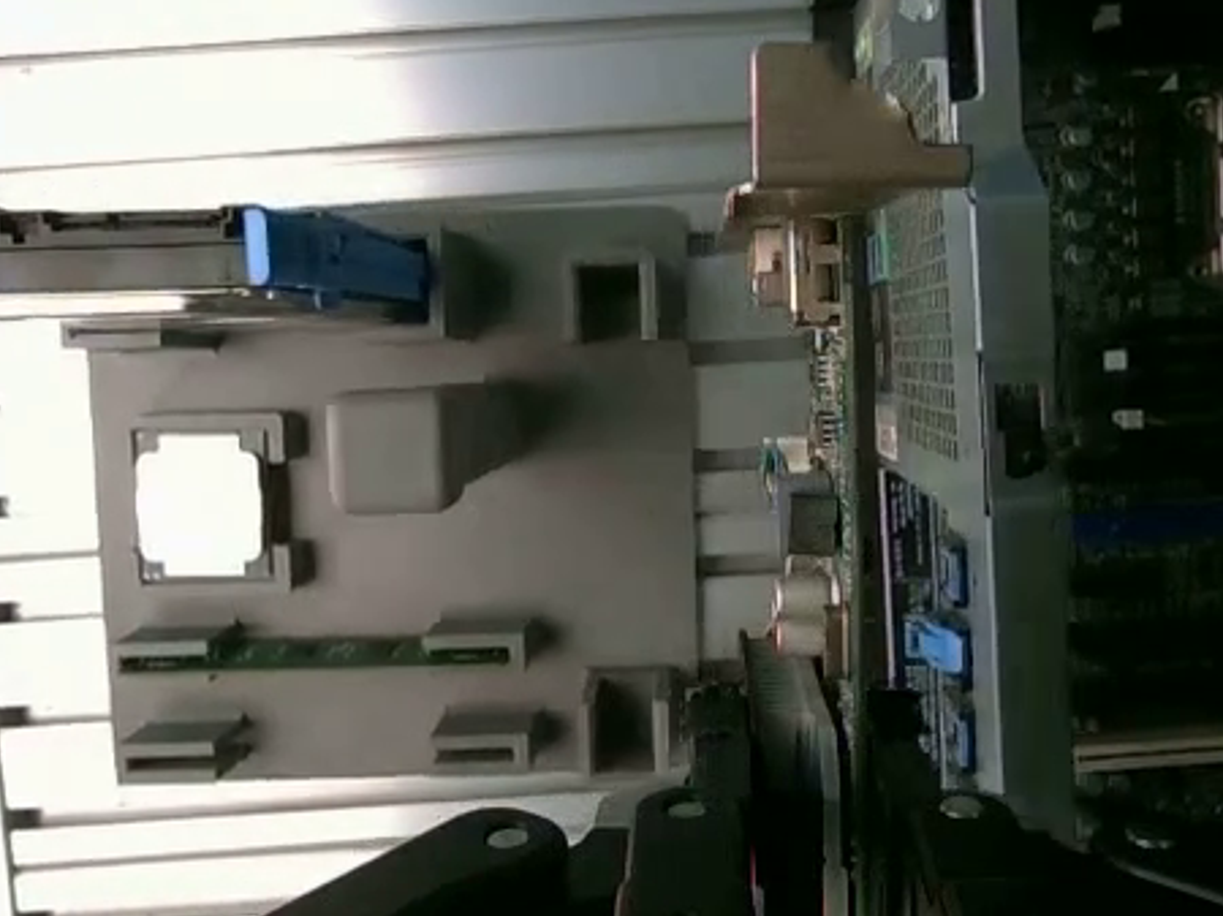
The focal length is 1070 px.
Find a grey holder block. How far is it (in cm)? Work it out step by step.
Location: (476, 737)
Edges: (433, 742), (534, 742)
Apparent size = 534 - 433 = 101 px
Real size ≈ 3.6 cm
Depth = focal length · real size / apparent size = 1070 · 3.6 / 101 = 38.1 cm
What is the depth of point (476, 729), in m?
0.378
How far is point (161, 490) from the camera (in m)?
0.373
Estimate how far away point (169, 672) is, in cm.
36.6
